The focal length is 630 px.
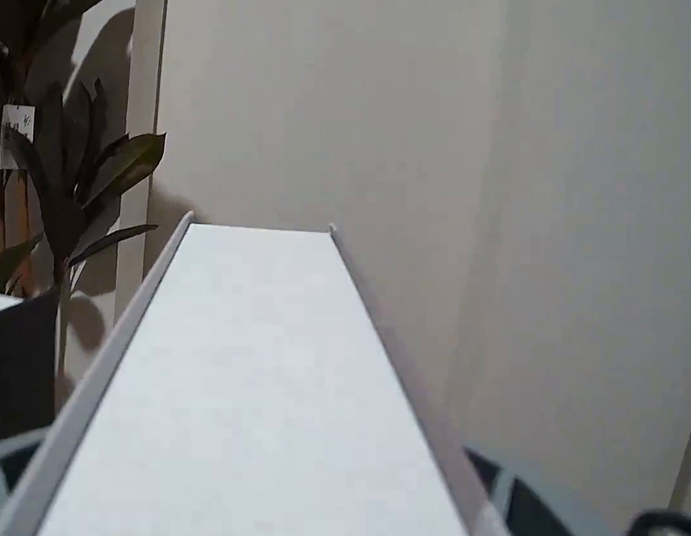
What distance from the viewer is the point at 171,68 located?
1.439 metres

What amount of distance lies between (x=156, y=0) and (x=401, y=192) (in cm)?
72.0

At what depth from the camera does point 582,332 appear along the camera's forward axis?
4.387ft

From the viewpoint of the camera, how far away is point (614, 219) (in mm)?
1292

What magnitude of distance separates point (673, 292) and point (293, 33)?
3.242ft

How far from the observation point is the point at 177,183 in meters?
1.493

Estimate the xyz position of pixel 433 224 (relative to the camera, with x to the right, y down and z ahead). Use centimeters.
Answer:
(20.9, -9.8, 148.6)

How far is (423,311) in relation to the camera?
1525 mm

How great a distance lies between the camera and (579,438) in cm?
138.3

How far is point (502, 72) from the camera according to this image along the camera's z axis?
4.641 feet

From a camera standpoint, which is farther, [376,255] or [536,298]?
[376,255]

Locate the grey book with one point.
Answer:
[259,406]

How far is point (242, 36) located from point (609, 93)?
0.800 metres

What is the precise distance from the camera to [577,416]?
54.04 inches

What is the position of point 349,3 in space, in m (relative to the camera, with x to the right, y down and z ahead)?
(0.020, -0.599, 1.400)

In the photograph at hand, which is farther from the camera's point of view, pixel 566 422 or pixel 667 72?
pixel 566 422

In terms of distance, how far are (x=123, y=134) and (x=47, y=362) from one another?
1177 mm
